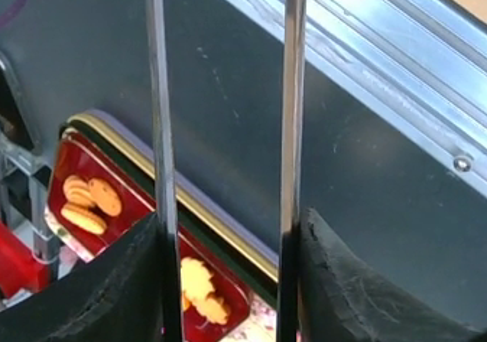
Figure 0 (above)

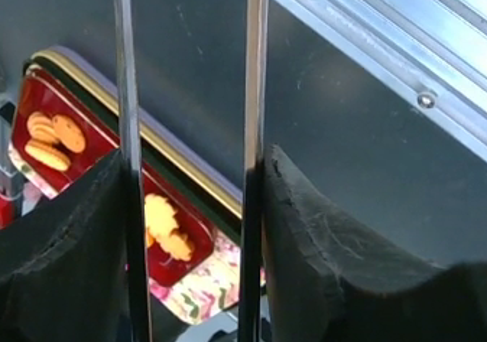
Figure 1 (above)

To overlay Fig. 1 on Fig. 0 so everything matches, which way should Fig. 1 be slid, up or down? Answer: down
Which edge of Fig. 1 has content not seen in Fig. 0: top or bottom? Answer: bottom
